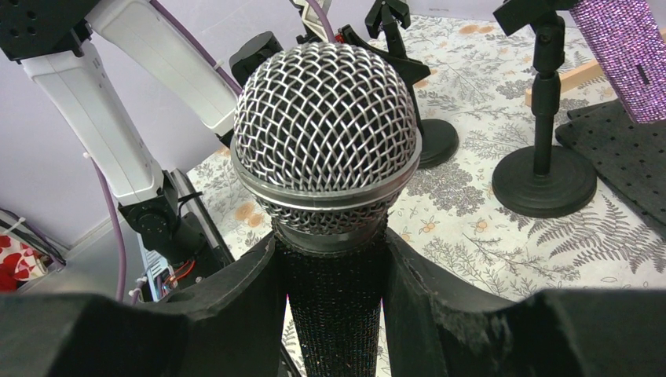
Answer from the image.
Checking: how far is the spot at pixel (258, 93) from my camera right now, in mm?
Approx. 84 millimeters
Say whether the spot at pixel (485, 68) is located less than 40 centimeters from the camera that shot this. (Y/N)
N
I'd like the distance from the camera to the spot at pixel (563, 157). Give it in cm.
Approx. 40.4 centimeters
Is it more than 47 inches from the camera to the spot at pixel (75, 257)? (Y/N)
N
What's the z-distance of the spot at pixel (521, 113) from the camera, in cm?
Approx. 50.5 centimeters
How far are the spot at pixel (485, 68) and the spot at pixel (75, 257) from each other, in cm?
Approx. 90.2 centimeters
